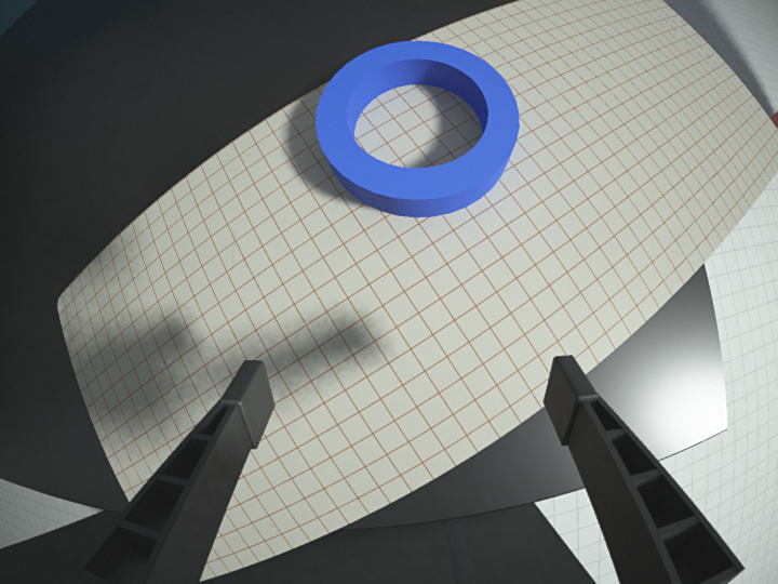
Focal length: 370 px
In the gripper's frame, the roll of tape @ <420, 183> sits relative to its pointing line, up or down, at 5.2 centimetres up.
Ignoring sideways offset, the spot at pixel <283, 310> is ahead of the fingertips along the tool axis by 7.7 centimetres.
In the photo, the spot at pixel <528, 367> is found to the right of the gripper.
Moving straight along its axis, the tool tip reaches the level of the roll of tape @ <420, 183> after 8.6 centimetres.
Along where the gripper points, the separation between its tips and the spot at pixel <528, 367> is 5.5 centimetres.
